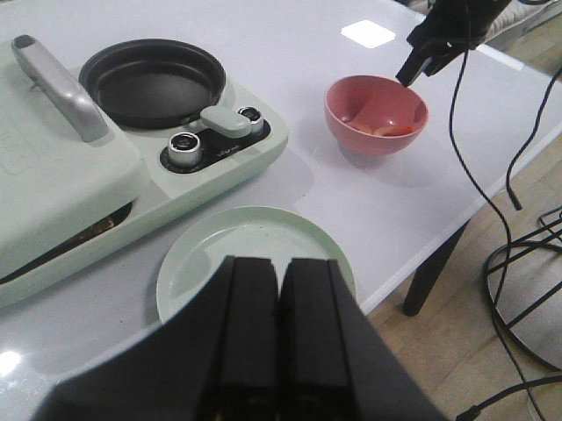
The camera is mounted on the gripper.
Input: teleop here, will the pink bowl at pixel (375, 104) fit between the pads at 24 centimetres open?
Output: Yes
Input: Could you work out the distance between the green plate at pixel (279, 236) and the pink bowl at pixel (375, 104), in cm?
Output: 26.1 centimetres
Input: Tell me the distance from the viewpoint to the green plate at pixel (279, 236). Use cm.
Output: 46.1 centimetres
